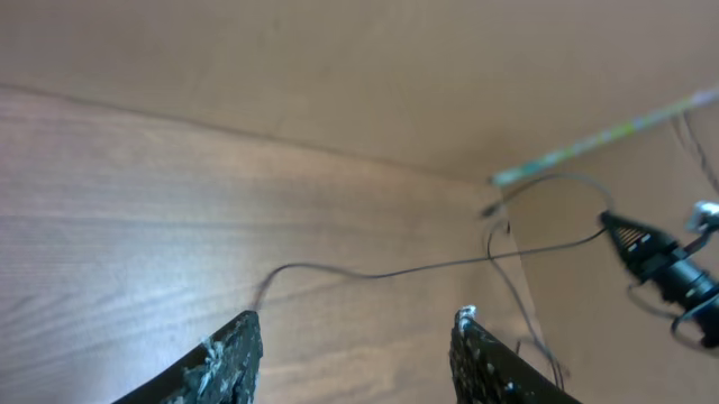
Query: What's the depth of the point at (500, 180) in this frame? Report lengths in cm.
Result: 107.5 centimetres
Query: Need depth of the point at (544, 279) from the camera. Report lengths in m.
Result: 0.985 metres
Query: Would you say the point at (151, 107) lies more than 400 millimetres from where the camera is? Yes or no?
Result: Yes
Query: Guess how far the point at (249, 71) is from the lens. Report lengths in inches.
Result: 19.4 inches
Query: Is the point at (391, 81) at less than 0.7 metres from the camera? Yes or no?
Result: Yes
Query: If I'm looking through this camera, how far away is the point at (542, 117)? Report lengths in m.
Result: 0.747 metres
